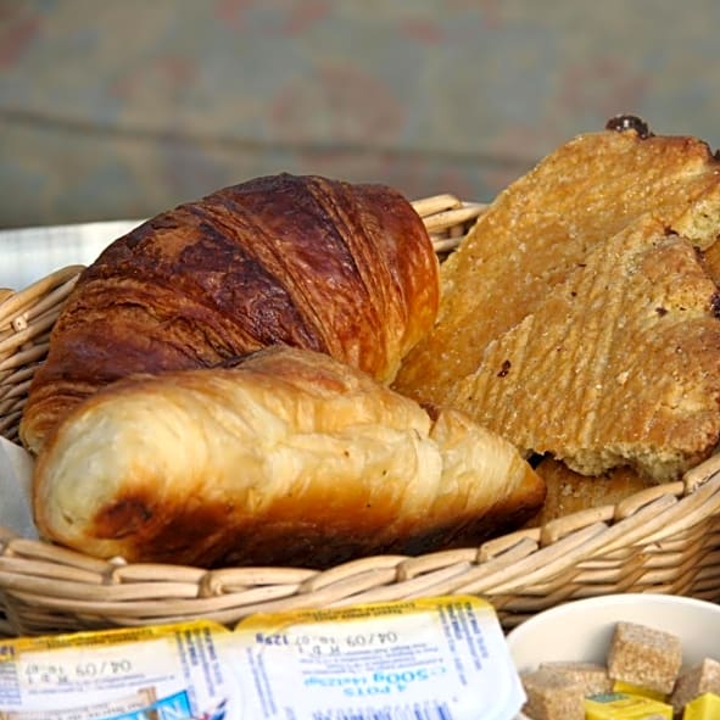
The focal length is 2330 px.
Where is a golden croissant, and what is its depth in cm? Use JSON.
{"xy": [243, 288], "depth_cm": 68.5}
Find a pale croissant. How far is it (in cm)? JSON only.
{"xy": [274, 468], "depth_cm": 58.4}
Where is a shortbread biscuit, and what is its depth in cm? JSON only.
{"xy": [565, 236], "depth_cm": 74.8}
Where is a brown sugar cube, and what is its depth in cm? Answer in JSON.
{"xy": [713, 685], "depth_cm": 56.4}
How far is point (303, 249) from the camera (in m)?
0.706
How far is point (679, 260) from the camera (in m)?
0.682
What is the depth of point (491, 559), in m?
0.591
